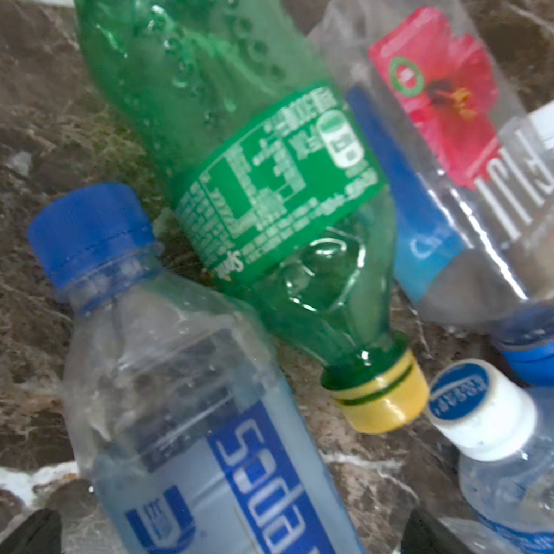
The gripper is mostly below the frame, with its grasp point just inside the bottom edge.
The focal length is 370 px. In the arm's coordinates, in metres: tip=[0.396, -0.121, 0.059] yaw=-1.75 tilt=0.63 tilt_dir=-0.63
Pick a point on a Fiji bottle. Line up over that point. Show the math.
Fiji bottle: at (464, 167)
Spot straight below the gripper: (226, 536)
Offset right in the image ≈ 0.077 m
Offset up in the image ≈ 0.098 m
Image right, in the arm's axes = (cos(yaw), sin(yaw)) = (cos(-1.75), sin(-1.75)) = (-0.178, -0.984)
Image up, in the arm's axes = (-sin(yaw), cos(yaw)) = (0.984, -0.178)
Move = offset right × image right + offset up × image up = 0.077 × (-0.178, -0.984) + 0.098 × (0.984, -0.178) = (0.083, -0.093) m
Target = tip + move = (0.396, -0.121) + (0.083, -0.093) = (0.479, -0.214) m
Distance to move = √(0.083² + (-0.093)²) = 0.125 m
Lined up before the move (within 0.02 m)? 0.125 ≥ 0.02, so no
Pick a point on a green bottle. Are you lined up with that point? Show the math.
Green bottle: at (247, 155)
Spot straight below the gripper: (226, 536)
Offset right in the image ≈ 0.002 m
Offset up in the image ≈ 0.089 m
Image right, in the arm's axes = (cos(yaw), sin(yaw)) = (cos(-1.75), sin(-1.75)) = (-0.178, -0.984)
Image up, in the arm's axes = (-sin(yaw), cos(yaw)) = (0.984, -0.178)
Move = offset right × image right + offset up × image up = 0.002 × (-0.178, -0.984) + 0.089 × (0.984, -0.178) = (0.087, -0.018) m
Target = tip + move = (0.396, -0.121) + (0.087, -0.018) = (0.483, -0.139) m
Distance to move = √(0.087² + (-0.018)²) = 0.089 m
Lined up (within 0.02 m)? 0.089 ≥ 0.02, so no
